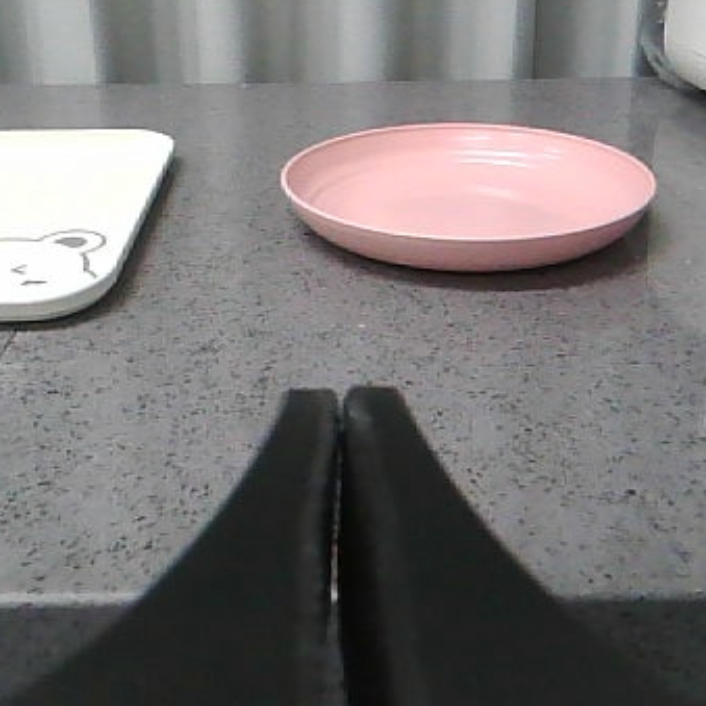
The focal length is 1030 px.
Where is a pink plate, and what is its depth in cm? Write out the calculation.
Location: (448, 196)
Edge pixels: (288, 196), (652, 196)
Apparent size = 652 - 288 = 364 px
Actual size ~ 18.8 cm
Depth = focal length * actual size / apparent size = 1030 * 18.8 / 364 = 53.2 cm
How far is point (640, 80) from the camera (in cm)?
88.9
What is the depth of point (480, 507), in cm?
32.8
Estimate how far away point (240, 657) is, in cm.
6.7
